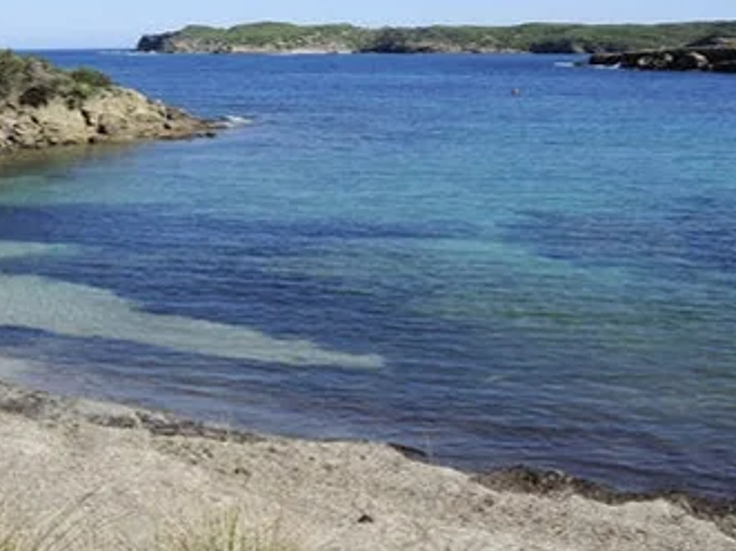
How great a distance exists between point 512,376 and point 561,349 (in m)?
1.79

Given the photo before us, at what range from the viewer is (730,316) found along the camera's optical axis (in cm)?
2281

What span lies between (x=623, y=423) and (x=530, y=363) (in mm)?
2960

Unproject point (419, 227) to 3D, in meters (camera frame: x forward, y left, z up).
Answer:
(33.69, -1.31, 1.24)

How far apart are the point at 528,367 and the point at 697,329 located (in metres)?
4.01

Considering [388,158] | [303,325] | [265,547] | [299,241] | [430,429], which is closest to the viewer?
[265,547]

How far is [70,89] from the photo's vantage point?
59.4 meters

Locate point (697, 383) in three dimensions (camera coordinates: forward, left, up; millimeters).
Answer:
(18534, -4634, -1541)

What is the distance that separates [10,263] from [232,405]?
500 inches

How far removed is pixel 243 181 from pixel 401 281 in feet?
61.6

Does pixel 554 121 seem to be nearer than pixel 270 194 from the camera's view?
No

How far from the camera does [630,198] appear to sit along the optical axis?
130ft

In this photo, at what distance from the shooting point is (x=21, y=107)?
55.9m

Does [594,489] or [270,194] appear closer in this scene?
[594,489]

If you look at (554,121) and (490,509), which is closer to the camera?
(490,509)

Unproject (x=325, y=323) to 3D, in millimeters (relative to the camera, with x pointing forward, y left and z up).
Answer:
(22266, 745, -836)

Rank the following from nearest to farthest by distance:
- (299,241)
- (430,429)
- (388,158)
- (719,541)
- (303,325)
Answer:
1. (719,541)
2. (430,429)
3. (303,325)
4. (299,241)
5. (388,158)

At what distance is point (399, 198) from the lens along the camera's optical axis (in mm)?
39617

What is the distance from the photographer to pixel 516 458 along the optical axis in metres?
15.4

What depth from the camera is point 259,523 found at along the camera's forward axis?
366 inches

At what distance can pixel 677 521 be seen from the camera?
43.2 feet

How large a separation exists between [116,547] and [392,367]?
423 inches

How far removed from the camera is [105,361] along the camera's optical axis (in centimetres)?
1952
